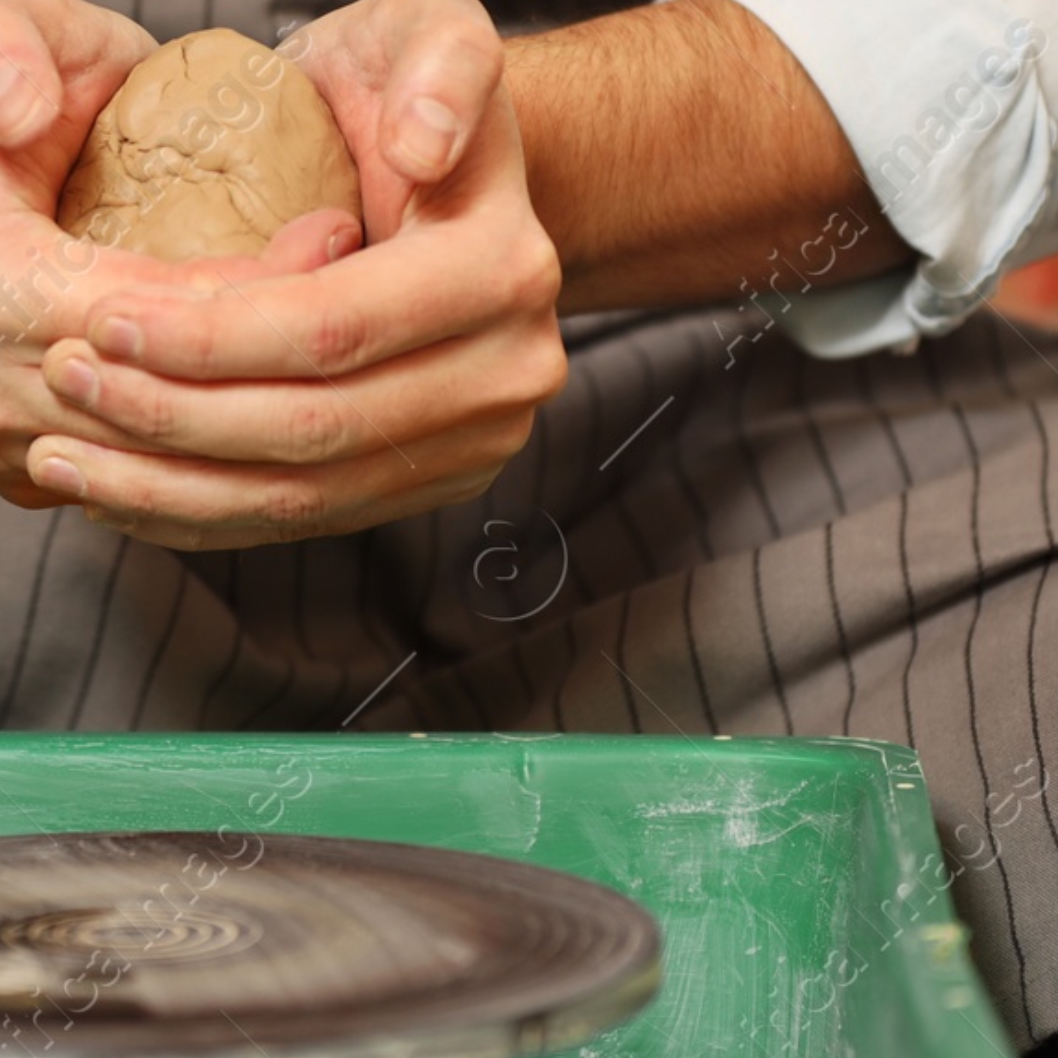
The direct distance between the lump of clay at (x=209, y=155) and the shirt cuff at (x=902, y=111) works out to 202 millimetres.
The estimated width of the lump of clay is 70 millimetres.
The distance from the camera to the shirt cuff at (x=902, y=111) comes out to 960 millimetres.
